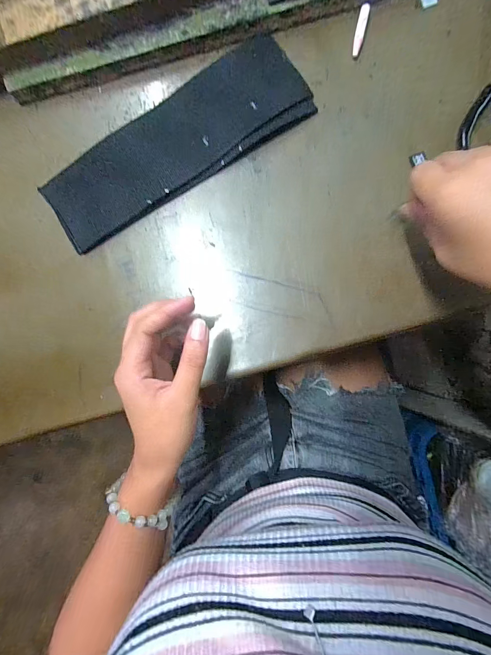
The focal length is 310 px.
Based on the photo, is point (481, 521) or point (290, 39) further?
point (481, 521)

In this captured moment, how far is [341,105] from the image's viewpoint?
0.964ft

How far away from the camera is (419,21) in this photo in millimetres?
294

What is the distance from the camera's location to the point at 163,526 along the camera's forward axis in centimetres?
25.3

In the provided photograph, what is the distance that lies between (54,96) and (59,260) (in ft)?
0.537

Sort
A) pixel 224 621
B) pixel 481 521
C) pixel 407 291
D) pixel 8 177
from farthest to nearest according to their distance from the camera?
pixel 481 521 → pixel 8 177 → pixel 407 291 → pixel 224 621

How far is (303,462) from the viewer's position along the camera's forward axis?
0.387 metres

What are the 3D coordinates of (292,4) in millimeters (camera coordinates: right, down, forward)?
(43, -296, 285)

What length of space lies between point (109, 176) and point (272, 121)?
16.3 centimetres

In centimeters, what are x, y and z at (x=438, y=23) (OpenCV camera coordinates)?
(18.3, -28.8, 29.4)

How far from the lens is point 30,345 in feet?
0.981

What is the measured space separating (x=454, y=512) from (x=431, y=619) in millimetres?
574

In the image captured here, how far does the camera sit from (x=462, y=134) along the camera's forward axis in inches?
11.17

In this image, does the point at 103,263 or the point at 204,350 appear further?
the point at 103,263

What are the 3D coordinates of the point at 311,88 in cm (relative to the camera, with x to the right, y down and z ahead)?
(6.4, -22.9, 29.7)

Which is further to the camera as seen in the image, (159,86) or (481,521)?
(481,521)

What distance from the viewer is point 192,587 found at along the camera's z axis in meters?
0.193

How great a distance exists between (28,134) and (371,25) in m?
0.351

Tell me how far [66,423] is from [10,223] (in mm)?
204

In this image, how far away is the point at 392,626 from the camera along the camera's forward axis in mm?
160

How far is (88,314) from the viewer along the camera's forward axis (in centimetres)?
30.0

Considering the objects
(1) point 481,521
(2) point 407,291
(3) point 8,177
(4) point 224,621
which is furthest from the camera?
(1) point 481,521

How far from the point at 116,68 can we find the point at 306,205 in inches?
8.90
